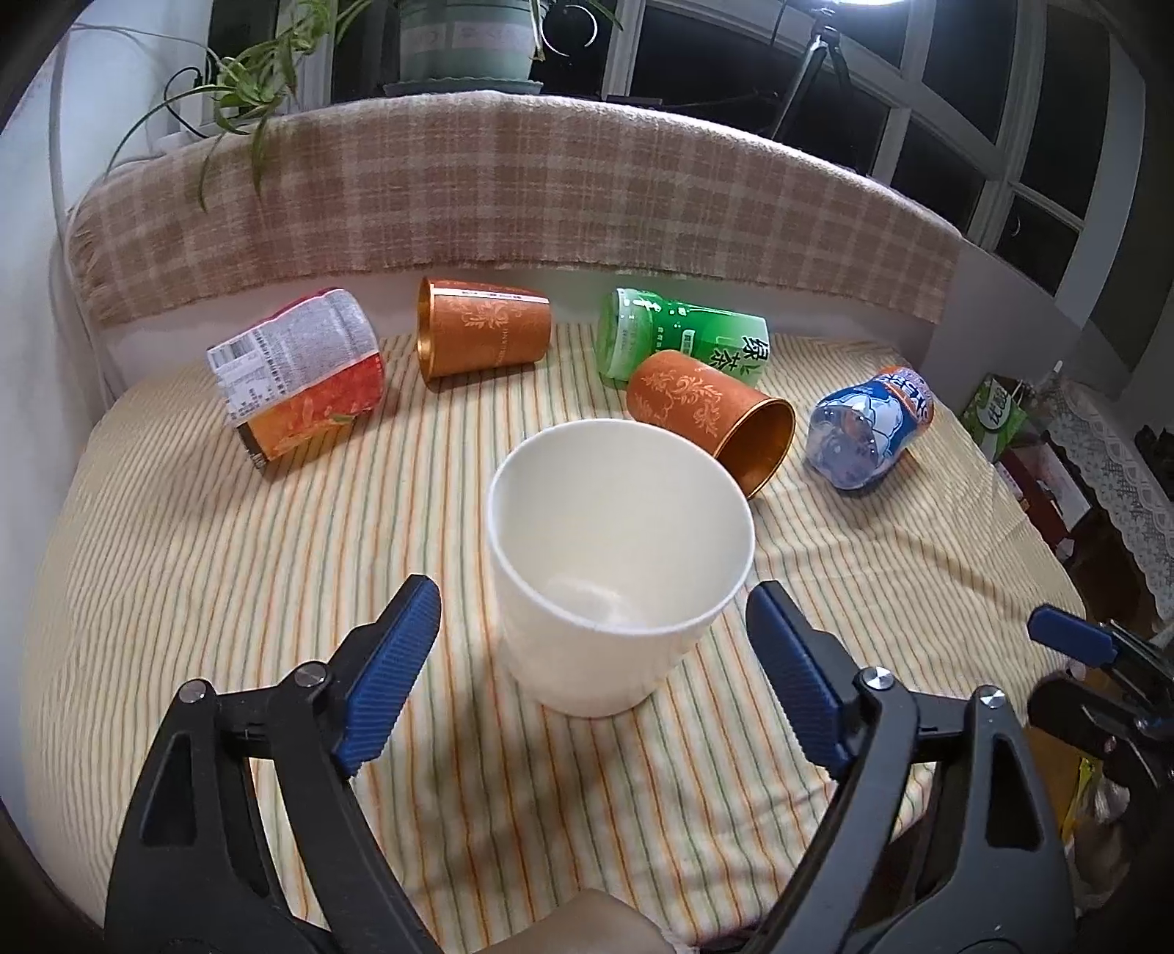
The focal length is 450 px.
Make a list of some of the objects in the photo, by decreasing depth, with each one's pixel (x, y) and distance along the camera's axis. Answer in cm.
green bottle: [635, 325], 28.2 cm
orange metallic cup: [463, 326], 26.3 cm
plaid cloth: [483, 178], 26.2 cm
orange metallic cup: [748, 431], 25.6 cm
clear blue plastic bottle: [857, 433], 24.8 cm
red and white package: [308, 369], 20.2 cm
white plastic cup: [615, 545], 17.2 cm

